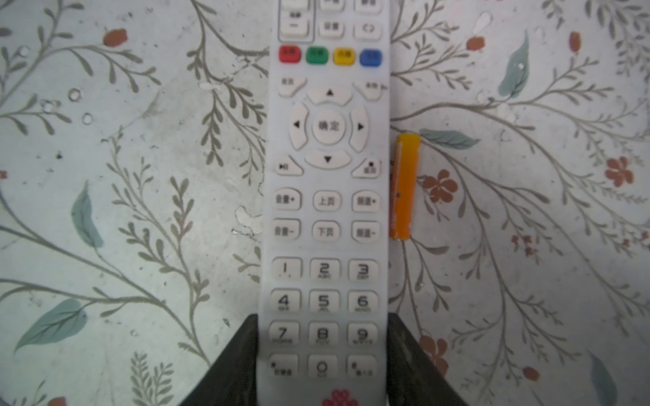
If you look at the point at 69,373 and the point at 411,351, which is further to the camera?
the point at 69,373

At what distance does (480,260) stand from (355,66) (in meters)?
0.099

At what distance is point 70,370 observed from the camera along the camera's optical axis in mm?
101

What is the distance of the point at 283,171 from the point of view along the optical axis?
3.36 inches

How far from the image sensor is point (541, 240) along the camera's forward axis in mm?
108

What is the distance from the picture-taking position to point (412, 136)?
0.325ft

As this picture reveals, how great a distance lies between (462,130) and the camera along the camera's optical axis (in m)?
0.108

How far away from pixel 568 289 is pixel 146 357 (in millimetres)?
199

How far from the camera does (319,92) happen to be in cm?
8.8

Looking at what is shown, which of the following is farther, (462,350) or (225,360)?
(462,350)

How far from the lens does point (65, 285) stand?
0.102m

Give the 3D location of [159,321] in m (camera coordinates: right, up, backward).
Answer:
(-0.074, -0.053, -0.103)

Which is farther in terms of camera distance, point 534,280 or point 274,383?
point 534,280

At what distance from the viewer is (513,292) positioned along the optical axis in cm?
10.8

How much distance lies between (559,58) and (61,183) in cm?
24.1

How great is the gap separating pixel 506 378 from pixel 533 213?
0.074m

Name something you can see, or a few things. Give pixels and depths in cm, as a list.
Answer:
- flowered bench (141, 176): 10.4 cm
- orange battery (405, 186): 9.9 cm
- remote control (327, 196): 8.5 cm

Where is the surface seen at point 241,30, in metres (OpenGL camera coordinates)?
(-0.038, 0.073, -0.106)
